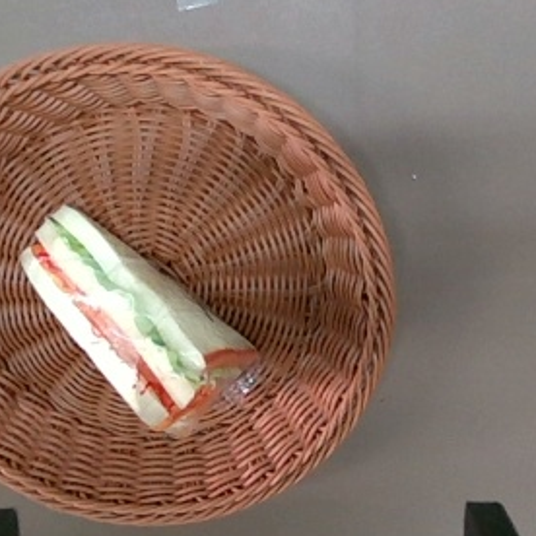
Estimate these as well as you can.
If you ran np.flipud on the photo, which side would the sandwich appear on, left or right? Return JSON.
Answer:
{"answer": "left"}
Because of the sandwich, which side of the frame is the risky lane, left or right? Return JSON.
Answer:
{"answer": "left"}
